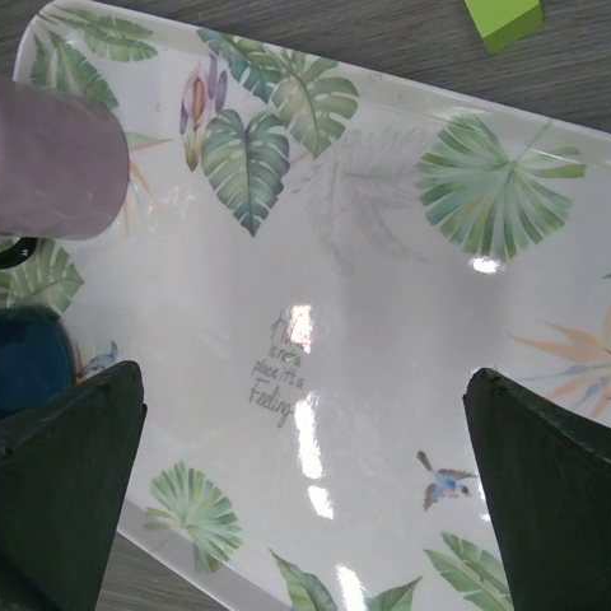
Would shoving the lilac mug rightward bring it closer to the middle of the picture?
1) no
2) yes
2
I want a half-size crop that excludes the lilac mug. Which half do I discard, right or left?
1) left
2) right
1
